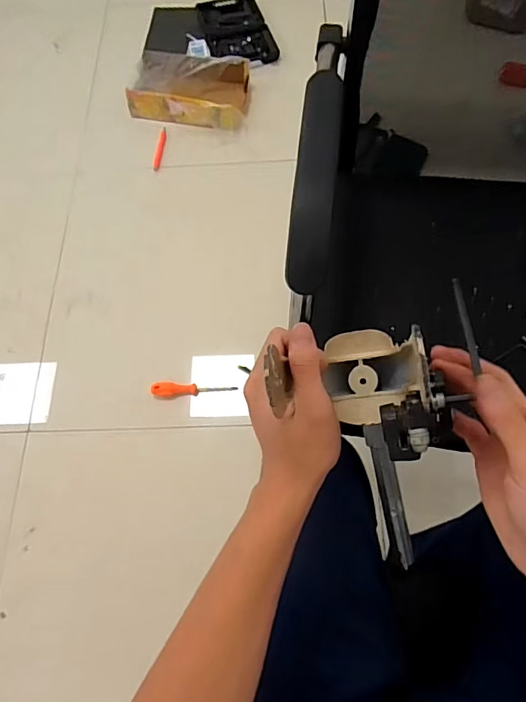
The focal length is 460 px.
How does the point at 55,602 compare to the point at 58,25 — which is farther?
the point at 58,25

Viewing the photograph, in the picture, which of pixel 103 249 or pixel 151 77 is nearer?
pixel 103 249

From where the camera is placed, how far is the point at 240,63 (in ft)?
4.671

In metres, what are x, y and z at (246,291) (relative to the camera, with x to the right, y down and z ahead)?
(-0.046, -0.160, 1.257)

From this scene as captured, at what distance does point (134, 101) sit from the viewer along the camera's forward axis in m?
1.429

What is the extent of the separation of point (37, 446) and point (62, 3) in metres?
1.627

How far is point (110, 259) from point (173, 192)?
0.266 metres

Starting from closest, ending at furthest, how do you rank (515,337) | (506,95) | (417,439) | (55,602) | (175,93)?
1. (417,439)
2. (515,337)
3. (55,602)
4. (175,93)
5. (506,95)

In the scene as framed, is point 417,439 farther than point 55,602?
No

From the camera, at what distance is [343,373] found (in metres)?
0.468

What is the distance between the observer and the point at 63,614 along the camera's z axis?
0.975m

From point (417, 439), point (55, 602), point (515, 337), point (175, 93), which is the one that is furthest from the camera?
point (175, 93)

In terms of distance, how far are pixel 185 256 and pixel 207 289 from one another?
0.358 feet

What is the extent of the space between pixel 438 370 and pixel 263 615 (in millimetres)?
208

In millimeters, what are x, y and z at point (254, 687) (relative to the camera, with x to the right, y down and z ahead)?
(-6, 228, 313)

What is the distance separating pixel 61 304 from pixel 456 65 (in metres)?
1.648

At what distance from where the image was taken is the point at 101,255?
1.264 m

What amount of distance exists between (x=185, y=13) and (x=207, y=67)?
14.90 inches

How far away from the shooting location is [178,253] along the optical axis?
1258 mm

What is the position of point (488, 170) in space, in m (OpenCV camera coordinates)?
(0.690, -0.552, 1.420)

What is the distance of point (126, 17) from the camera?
64.50 inches

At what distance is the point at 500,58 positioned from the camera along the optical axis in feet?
5.239

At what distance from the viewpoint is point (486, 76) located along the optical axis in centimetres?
165.9
